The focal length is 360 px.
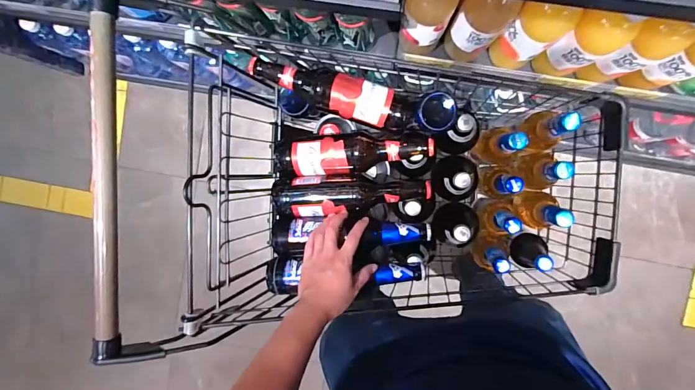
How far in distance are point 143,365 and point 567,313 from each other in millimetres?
1621

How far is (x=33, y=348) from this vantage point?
1514 millimetres

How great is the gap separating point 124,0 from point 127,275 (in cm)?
116.1

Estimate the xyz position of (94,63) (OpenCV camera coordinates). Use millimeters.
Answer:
(-295, -154, 415)

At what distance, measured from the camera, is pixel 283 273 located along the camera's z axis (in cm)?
59.5

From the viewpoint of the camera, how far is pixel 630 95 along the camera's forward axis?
687 millimetres

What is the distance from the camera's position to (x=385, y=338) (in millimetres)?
528

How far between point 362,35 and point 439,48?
0.154m

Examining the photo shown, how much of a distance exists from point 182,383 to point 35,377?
737 millimetres

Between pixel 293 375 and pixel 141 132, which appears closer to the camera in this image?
pixel 293 375

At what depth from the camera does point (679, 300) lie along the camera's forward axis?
115.0cm

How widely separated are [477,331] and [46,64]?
1.306m

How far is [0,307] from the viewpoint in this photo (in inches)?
56.13

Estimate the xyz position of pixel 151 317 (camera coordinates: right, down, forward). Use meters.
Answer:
(-0.776, 0.486, 1.407)

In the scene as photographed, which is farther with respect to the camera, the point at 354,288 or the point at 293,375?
the point at 354,288

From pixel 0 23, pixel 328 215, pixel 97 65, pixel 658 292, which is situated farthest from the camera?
pixel 658 292

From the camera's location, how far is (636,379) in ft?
3.861

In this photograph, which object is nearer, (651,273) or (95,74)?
(95,74)

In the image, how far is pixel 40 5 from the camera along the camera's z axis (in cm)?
77.3

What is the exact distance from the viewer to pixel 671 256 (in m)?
1.166

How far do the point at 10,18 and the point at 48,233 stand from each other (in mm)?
799

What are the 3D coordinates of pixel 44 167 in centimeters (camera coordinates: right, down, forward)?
(-113.5, -10.1, 133.0)

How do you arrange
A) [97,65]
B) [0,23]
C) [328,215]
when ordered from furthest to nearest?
[0,23], [328,215], [97,65]
